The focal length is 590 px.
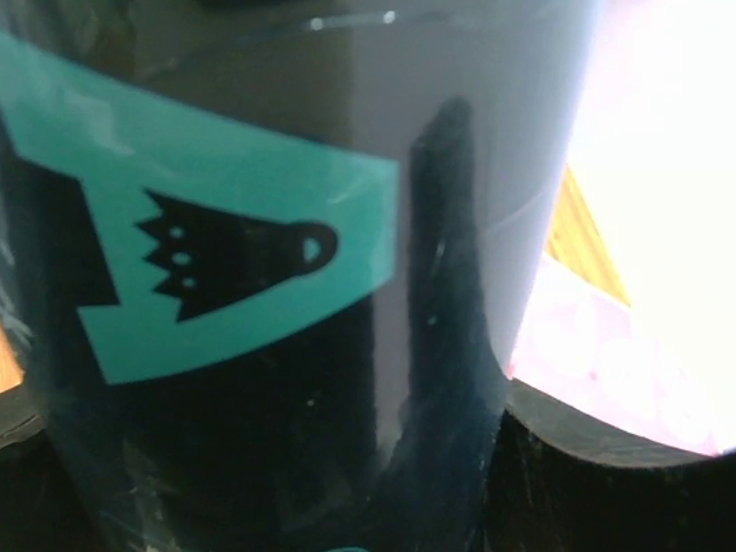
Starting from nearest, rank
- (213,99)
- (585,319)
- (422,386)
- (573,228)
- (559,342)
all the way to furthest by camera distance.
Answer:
1. (213,99)
2. (422,386)
3. (559,342)
4. (585,319)
5. (573,228)

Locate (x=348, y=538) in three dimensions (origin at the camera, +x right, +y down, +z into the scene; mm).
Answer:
(-2, 31, 70)

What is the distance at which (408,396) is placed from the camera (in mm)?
63

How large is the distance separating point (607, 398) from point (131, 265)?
1.915 ft

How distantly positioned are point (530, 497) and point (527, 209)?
0.134 feet

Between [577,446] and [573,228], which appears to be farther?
[573,228]

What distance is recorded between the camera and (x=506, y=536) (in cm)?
9.0

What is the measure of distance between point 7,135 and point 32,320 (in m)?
0.019

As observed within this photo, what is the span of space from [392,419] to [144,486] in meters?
0.029

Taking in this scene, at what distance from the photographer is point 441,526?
0.269 feet

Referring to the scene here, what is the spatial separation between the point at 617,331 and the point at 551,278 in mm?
97

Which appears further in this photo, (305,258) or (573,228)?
(573,228)

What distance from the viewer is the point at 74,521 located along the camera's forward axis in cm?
9.1

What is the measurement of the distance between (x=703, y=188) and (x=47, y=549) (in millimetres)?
705

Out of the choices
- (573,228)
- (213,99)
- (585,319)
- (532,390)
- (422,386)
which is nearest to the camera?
(213,99)

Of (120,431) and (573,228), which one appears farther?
(573,228)

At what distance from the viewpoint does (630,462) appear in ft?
0.217

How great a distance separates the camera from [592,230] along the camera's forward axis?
70.4 centimetres

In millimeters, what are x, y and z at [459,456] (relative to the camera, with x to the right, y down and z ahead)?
(11, 23, 76)

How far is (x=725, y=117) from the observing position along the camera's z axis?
2.050ft

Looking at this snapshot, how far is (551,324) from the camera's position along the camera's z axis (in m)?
0.556

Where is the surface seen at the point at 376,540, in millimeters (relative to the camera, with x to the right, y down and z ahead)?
(1, 32, 73)

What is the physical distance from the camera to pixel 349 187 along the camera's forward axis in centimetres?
4.8
